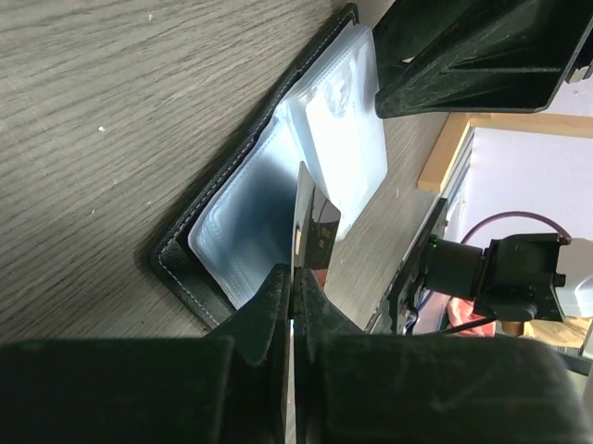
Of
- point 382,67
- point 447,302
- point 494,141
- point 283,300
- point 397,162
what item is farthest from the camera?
point 447,302

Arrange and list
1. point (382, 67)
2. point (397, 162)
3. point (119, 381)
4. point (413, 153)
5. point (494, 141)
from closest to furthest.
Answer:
point (119, 381)
point (382, 67)
point (397, 162)
point (413, 153)
point (494, 141)

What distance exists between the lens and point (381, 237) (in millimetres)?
332

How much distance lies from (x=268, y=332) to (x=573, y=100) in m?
0.676

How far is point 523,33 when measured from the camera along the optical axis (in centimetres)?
16.7

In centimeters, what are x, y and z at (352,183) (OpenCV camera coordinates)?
(3.0, -2.1, 21.8)

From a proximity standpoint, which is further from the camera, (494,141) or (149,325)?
(494,141)

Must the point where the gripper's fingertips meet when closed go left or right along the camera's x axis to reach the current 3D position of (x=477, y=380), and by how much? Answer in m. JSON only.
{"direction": "right", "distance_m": 0.017}

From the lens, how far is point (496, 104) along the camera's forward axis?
192mm

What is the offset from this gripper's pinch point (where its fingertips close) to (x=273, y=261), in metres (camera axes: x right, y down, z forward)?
(-0.007, -0.002, 0.024)

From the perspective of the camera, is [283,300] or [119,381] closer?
[119,381]

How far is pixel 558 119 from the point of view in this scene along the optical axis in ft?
1.379

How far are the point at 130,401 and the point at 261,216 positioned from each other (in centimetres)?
12.9

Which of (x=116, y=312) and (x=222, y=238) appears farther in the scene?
(x=222, y=238)

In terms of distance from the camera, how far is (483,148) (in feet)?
2.251

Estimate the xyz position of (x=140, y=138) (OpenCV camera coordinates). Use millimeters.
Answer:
(-43, -23, 110)

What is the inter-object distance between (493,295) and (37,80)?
0.419 metres

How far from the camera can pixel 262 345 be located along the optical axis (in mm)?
74

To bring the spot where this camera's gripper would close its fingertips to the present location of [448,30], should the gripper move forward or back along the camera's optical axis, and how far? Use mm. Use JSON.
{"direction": "forward", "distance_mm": 20}

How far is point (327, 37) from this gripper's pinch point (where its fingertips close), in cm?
10.7

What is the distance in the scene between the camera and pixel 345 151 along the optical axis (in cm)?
20.1

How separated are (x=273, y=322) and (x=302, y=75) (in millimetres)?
114

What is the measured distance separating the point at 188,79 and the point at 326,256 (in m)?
0.092

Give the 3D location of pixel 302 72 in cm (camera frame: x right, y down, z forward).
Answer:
(0.2, -6.2, 16.7)

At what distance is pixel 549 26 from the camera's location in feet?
0.538

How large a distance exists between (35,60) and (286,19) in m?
0.100

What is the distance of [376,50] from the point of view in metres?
0.209
